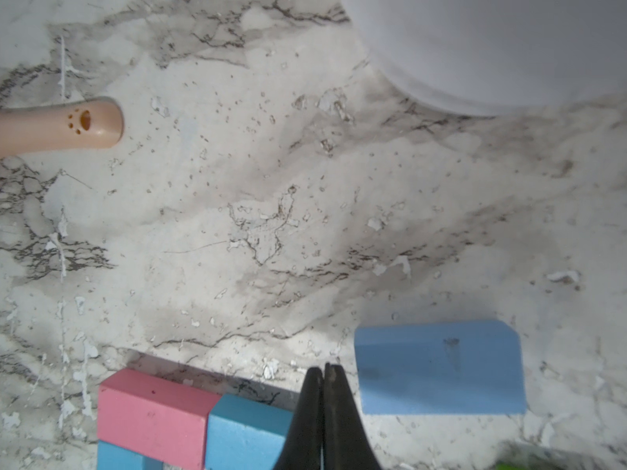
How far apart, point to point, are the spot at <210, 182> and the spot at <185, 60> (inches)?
Just about 2.2 inches.
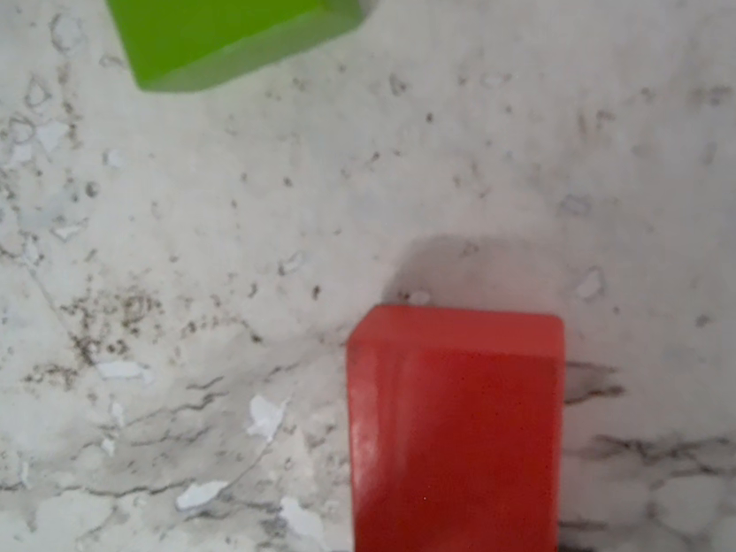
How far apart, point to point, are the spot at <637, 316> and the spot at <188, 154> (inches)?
Just about 2.9 inches.
